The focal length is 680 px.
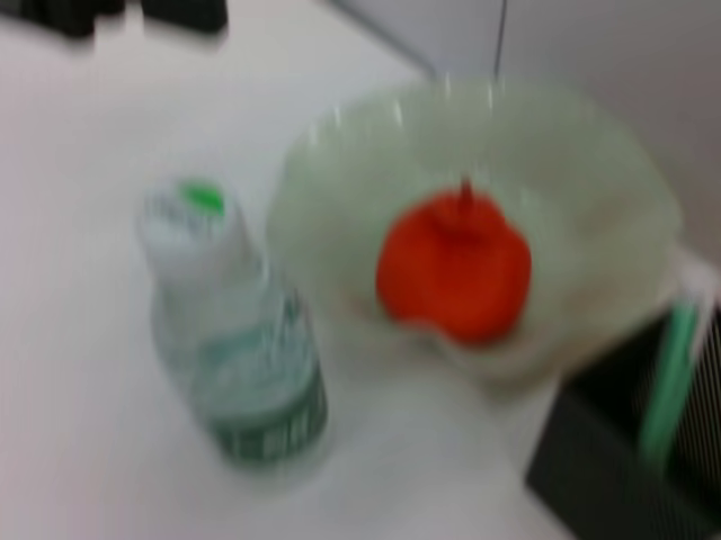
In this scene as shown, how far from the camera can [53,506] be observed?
12.73 inches

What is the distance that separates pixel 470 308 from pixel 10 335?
25.2 cm

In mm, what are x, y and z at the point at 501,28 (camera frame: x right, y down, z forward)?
(89, -162, 457)

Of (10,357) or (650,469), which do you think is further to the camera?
(10,357)

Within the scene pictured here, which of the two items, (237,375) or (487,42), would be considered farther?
(487,42)

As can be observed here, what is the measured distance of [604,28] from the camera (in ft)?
1.267

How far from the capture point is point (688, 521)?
0.769 feet

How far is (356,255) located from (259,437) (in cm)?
14.7

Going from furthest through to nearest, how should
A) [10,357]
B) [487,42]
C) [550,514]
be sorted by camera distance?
[487,42]
[10,357]
[550,514]

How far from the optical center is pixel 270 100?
48.9 cm

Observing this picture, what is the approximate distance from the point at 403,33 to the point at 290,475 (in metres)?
0.354

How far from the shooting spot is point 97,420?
13.73 inches

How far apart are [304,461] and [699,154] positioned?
0.269 metres

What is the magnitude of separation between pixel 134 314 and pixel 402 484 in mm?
178

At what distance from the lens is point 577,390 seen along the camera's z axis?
0.844 feet

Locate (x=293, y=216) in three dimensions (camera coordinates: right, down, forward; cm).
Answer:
(-4.2, -3.1, 38.1)

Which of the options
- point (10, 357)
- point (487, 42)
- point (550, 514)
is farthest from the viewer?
point (487, 42)

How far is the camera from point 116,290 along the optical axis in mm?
396

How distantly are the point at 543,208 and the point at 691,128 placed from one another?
8.9cm

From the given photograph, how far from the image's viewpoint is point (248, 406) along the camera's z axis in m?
0.259

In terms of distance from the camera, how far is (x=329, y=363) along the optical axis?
361 millimetres

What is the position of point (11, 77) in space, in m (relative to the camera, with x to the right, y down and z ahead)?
(-0.267, -0.146, 0.517)

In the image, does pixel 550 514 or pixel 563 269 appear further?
pixel 563 269
